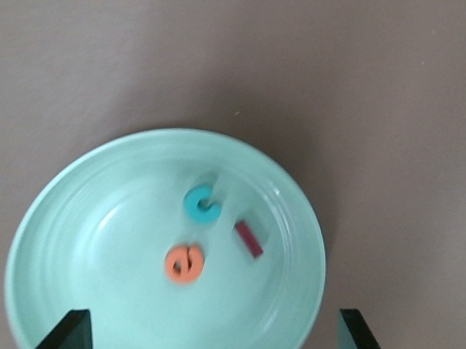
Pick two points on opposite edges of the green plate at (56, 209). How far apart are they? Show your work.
Real span ≈ 19.9 cm
Edges: (5, 271), (324, 271)
Span in the image = 324 - 5 = 319 px
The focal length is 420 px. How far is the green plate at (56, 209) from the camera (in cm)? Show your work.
Depth = focal length · real span / span in the image = 420 · 19.9 / 319 = 26.2 cm
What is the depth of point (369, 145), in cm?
30.3
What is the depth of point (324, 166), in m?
0.299
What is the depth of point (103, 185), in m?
0.262
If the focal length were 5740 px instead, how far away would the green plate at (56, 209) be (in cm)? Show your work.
Depth = focal length · real span / span in the image = 5740 · 19.9 / 319 = 358.1 cm
